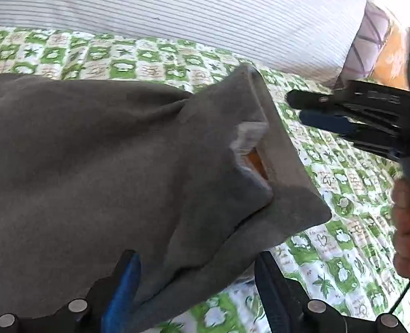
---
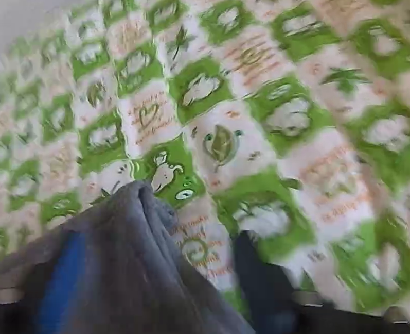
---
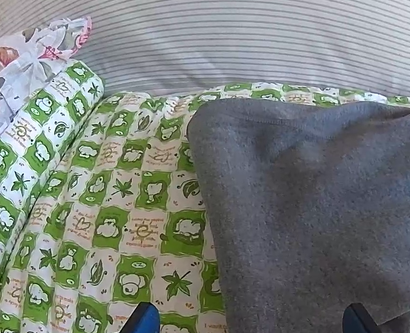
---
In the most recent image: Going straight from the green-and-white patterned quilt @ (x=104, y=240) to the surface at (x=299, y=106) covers 22.3 centimetres.
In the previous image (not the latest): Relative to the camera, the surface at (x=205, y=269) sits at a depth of 15.3 centimetres.
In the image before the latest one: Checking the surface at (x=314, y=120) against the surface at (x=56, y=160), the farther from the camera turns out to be the surface at (x=56, y=160).
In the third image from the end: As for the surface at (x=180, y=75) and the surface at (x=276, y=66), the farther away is the surface at (x=276, y=66).
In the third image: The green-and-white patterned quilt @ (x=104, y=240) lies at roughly 25.5 centimetres from the camera.
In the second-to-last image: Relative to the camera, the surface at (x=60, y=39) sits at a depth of 26.8 centimetres.
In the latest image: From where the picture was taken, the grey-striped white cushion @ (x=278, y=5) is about 35.7 centimetres away.
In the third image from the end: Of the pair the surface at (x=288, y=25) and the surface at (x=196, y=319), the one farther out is the surface at (x=288, y=25).
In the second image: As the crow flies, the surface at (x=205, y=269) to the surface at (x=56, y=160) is 13.9 centimetres.
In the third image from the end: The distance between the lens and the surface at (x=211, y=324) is 14.5 centimetres.
